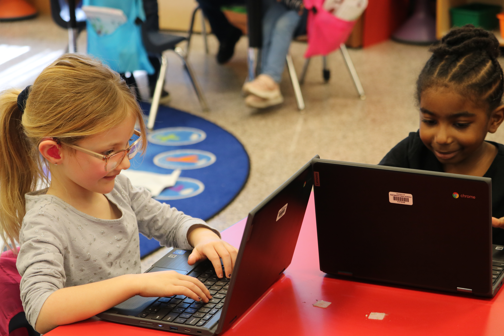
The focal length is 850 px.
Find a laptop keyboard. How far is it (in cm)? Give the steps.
Pixel: (189, 306)
Edge pixels: (139, 317), (228, 286)
Size in pixels = √((228 - 139)² + (317 - 286)²) = 94 px
Real size ≈ 14.5 cm
Distance from the camera = focal length × real size / size in pixels = 850 × 14.5 / 94 = 131.1 cm
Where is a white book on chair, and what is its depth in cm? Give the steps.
Pixel: (104, 18)
Edge pixels: (82, 9), (124, 22)
Size in pixels = √((124 - 82)² + (22 - 9)²) = 44 px
Real size ≈ 16.6 cm
Distance from the camera = focal length × real size / size in pixels = 850 × 16.6 / 44 = 320.7 cm
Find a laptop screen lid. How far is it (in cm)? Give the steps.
Pixel: (404, 225)
Edge pixels: (315, 204), (491, 247)
Size in pixels = √((491 - 315)² + (247 - 204)²) = 181 px
Real size ≈ 27.9 cm
Distance from the camera = focal length × real size / size in pixels = 850 × 27.9 / 181 = 131.0 cm
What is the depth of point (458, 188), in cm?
124.8
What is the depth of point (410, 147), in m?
1.75
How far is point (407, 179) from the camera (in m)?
1.27
